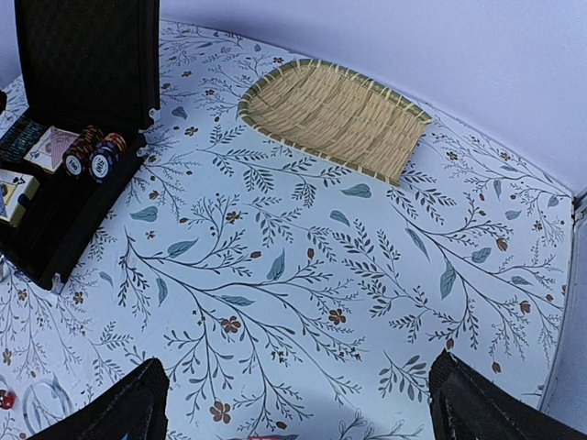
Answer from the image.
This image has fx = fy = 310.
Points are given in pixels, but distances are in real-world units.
What is the distance between the spot at pixel column 216, row 306 and the spot at pixel column 503, row 286, measured point to point? Answer: 282 millimeters.
From where this photo was taken, how far away is the spot at pixel column 537, row 75? Answer: 287 millimeters.
Which is closer: the spot at pixel column 503, row 286, the spot at pixel column 94, row 89? Answer: The spot at pixel column 503, row 286.
I want the depth gap: how far behind the spot at pixel column 376, row 423 is the spot at pixel column 216, row 306? Answer: 51 millimeters.
How far is the spot at pixel column 376, row 423 located from the spot at pixel column 124, row 208? Answer: 325 millimeters.
Along the viewing direction, how far away is the spot at pixel column 124, row 208? Answer: 309 millimeters.
What is the true 3D distance from the spot at pixel column 537, row 75 to the spot at pixel column 275, row 250? Answer: 392 millimeters.
Report the depth value at the spot at pixel column 275, row 250. Answer: 288 millimeters.
